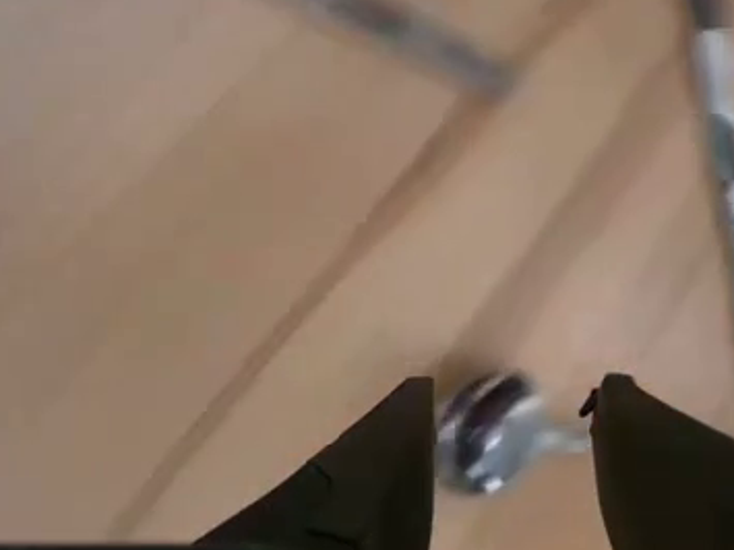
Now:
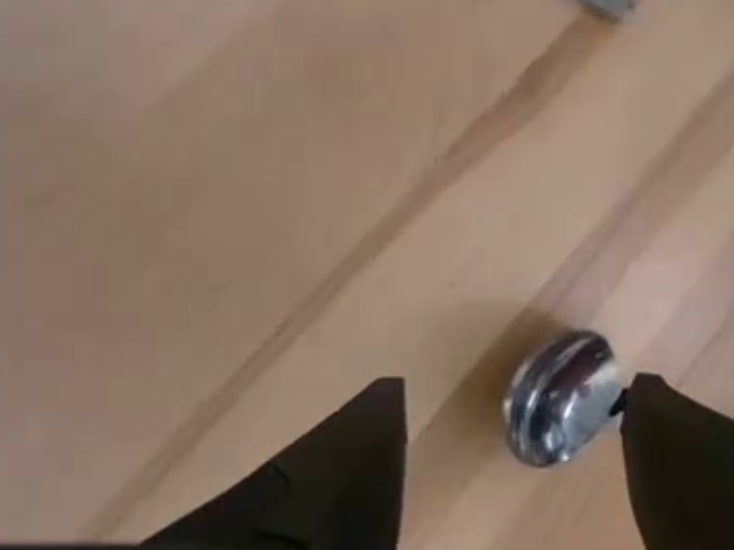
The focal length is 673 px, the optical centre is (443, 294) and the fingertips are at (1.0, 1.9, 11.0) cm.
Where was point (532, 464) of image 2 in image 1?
[463, 494]
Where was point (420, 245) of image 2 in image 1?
[347, 302]
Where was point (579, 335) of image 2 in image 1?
[500, 371]
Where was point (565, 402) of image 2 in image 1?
[488, 435]
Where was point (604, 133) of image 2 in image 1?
[499, 196]
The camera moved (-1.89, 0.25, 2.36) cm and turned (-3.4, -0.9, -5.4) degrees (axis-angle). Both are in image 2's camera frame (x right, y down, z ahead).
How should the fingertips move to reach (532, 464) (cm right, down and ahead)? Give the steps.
In image 1: (463, 494)
Lens distortion: small
Corrected for the turn = (463, 494) rotated by (3.4, 0.9, 5.4) degrees = (456, 453)
Parallax in x = 456 - 532 = -76 px
Pixels from centre = 456 - 443 = 13 px
Depth = (focal length * move right - pixels from centre * move ahead) / parallax = (673 * (-1.89) - 13 * 2.36) / (-76) = (-1271.97 - 30.68) / (-76) = -1302.65 / (-76) = 17.1 cm
Right of the camera = (x - centre x) * depth / focal length = (532 - 443) * 17.1 / 673 = 2.3 cm
Down from the camera = (y - centre y) * depth / focal length = (464 - 294) * 17.1 / 673 = 4.3 cm
Offset = (right, down, depth) - fingertips = (2.3, 4.3, 17.1) - (1.0, 1.9, 11.0) = (1.3, 2.4, 6.1) cm
Would the fingertips close on that exact spot? no
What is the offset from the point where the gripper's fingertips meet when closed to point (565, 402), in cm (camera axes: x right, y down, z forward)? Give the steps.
In image 1: (488, 435)
Lens distortion: small
Corrected for the turn = (488, 435) rotated by (3.4, 0.9, 5.4) degrees = (487, 398)
Parallax in x = 487 - 565 = -78 px
Pixels from centre = 487 - 443 = 44 px
Depth = (focal length * move right - pixels from centre * move ahead) / parallax = (673 * (-1.89) - 44 * 2.36) / (-78) = (-1271.97 - 103.84) / (-78) = -1375.81 / (-78) = 17.6 cm
Right of the camera = (x - centre x) * depth / focal length = (565 - 443) * 17.6 / 673 = 3.2 cm
Down from the camera = (y - centre y) * depth / focal length = (402 - 294) * 17.6 / 673 = 2.8 cm
Offset = (right, down, depth) - fingertips = (3.2, 2.8, 17.6) - (1.0, 1.9, 11.0) = (2.2, 0.9, 6.6) cm
Would the fingertips close on that exact spot? no
